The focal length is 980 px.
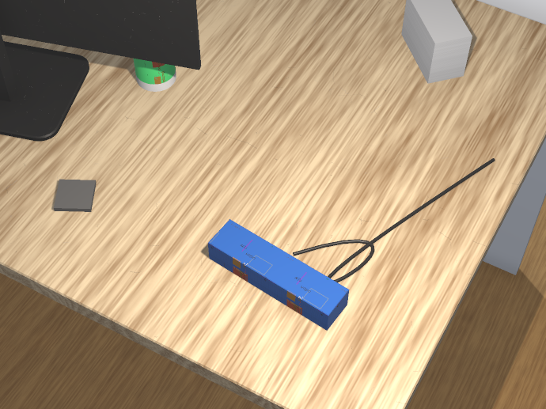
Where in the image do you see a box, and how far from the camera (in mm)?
(278,274), 1186 mm

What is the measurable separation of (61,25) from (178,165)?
0.240m

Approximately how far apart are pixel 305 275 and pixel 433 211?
0.711ft

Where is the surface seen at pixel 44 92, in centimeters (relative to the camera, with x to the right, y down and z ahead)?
(-32.8, -16.0, 140.5)

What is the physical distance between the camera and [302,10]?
1528 mm

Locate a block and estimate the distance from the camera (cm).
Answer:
(436, 35), 138.0 cm

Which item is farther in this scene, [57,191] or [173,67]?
[173,67]

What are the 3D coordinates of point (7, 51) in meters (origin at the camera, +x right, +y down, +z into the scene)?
(-0.395, -0.228, 1.457)

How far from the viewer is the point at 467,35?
54.33 inches

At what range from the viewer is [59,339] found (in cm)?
192.5

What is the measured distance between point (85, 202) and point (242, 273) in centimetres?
23.9

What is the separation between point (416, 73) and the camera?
144.6 centimetres

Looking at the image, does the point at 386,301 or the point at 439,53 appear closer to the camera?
the point at 386,301

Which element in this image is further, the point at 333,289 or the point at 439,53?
the point at 439,53

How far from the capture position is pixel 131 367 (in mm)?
1888

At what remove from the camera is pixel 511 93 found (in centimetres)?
142.1

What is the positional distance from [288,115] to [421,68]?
0.715 feet

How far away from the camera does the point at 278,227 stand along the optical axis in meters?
1.274

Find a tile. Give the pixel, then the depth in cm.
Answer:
(74, 195), 129.6 cm

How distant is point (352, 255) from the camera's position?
48.87 inches
